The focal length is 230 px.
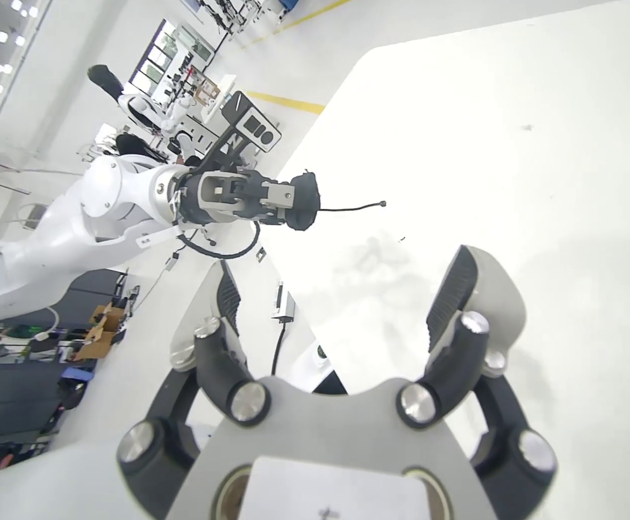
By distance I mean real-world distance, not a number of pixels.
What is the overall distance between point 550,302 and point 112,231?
498mm

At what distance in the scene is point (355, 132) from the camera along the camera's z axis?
18.54 inches

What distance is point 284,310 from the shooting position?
4.526 ft

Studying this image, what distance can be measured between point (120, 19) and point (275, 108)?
4.846 m

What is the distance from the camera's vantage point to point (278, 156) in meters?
2.305

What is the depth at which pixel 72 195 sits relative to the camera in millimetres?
316

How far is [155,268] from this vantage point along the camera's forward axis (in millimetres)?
3651

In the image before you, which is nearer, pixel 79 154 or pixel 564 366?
pixel 564 366

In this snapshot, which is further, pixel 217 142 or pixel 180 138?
pixel 180 138

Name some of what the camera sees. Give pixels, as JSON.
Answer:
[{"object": "thin black zip tie", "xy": [383, 204]}]

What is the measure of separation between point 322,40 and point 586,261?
3520 millimetres

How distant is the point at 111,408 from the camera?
2947 mm

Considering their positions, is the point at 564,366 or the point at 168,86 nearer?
the point at 564,366

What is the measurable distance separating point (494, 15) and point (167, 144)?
9.920 ft

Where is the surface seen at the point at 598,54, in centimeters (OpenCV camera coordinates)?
(32.8, -23.8, 20.5)

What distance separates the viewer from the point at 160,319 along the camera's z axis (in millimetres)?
2854

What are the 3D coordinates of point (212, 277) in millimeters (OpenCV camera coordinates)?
(-46, 7, 107)

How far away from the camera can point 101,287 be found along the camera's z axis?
155.66 inches
